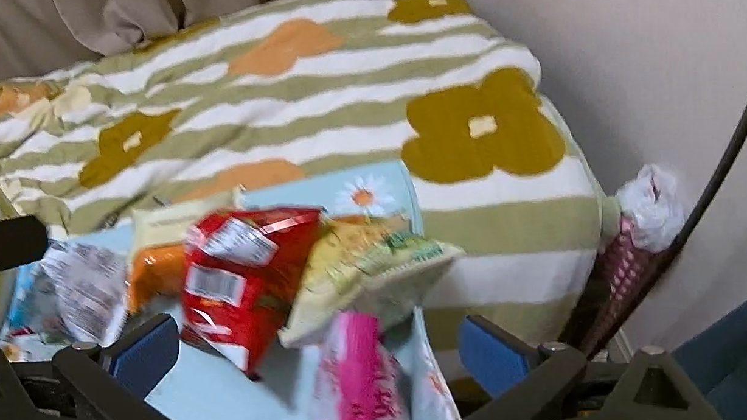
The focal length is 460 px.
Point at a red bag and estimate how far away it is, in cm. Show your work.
Location: (246, 259)
Opposite edges: (211, 346), (262, 209)
Span in pixels = sqrt((262 - 211)^2 + (346 - 209)^2) = 146 px
Physical span ≈ 9.1 cm
Distance = focal length * physical span / span in pixels = 460 * 9.1 / 146 = 28.7 cm
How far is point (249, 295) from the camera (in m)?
0.27
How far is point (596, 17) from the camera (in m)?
0.69
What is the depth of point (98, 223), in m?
0.74
